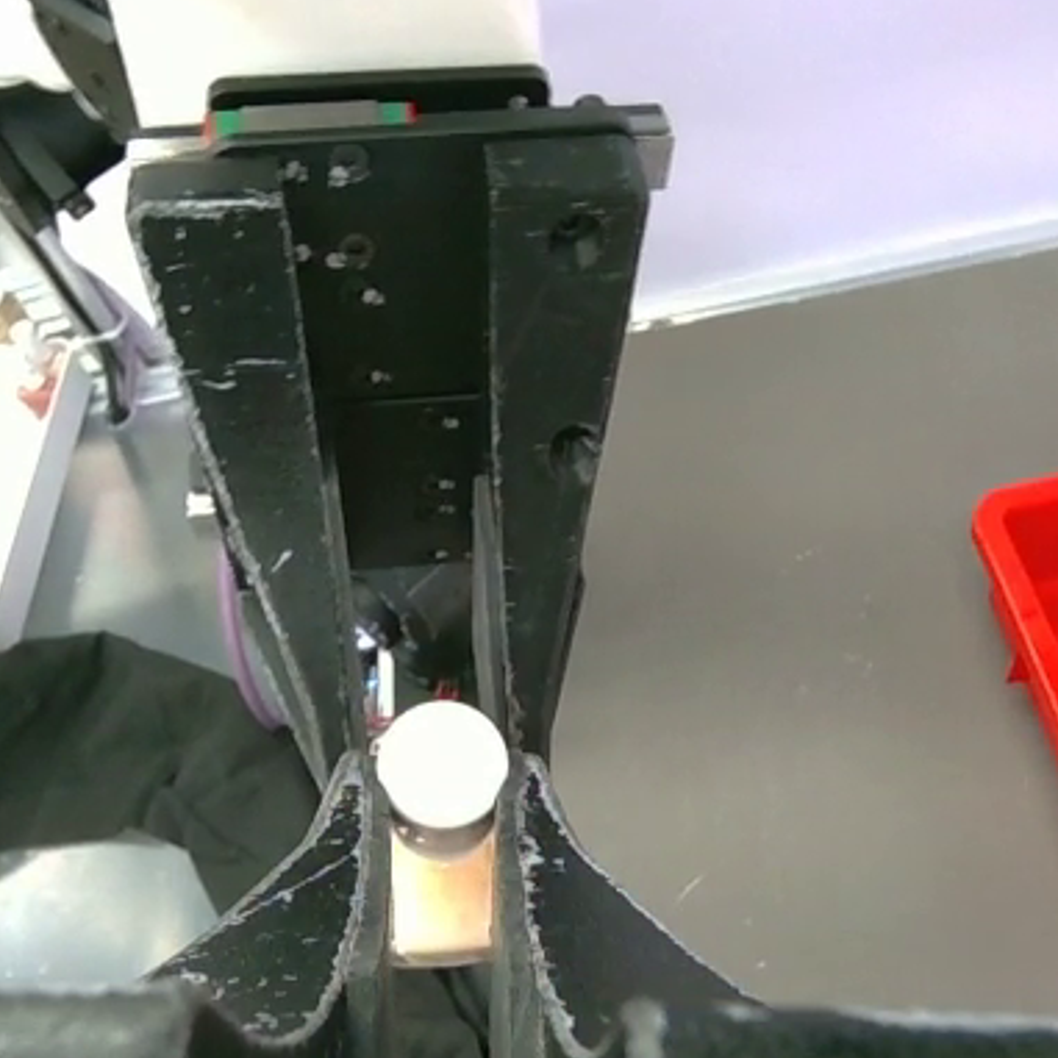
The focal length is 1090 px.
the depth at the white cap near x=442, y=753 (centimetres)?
13 cm
